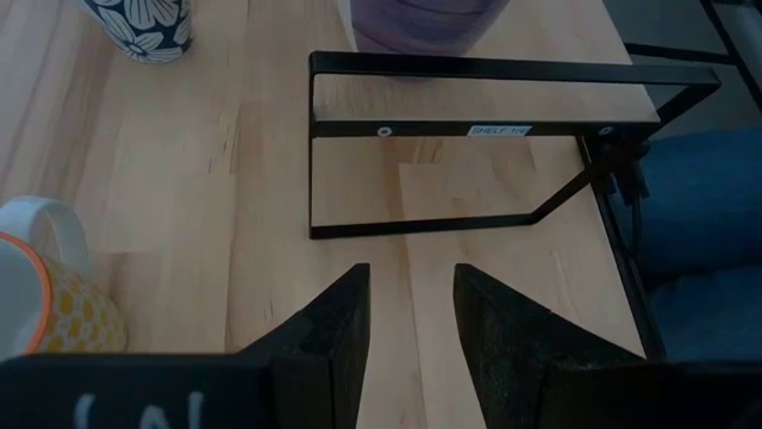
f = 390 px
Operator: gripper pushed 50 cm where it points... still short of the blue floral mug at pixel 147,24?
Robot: No.
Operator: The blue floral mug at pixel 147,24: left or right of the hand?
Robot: Left.
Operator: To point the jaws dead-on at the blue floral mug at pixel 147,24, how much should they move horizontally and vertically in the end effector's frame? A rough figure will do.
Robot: 20 cm to the left / 10 cm up.
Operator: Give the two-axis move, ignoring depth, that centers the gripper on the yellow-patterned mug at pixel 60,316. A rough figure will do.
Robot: 16 cm to the left / 4 cm down.
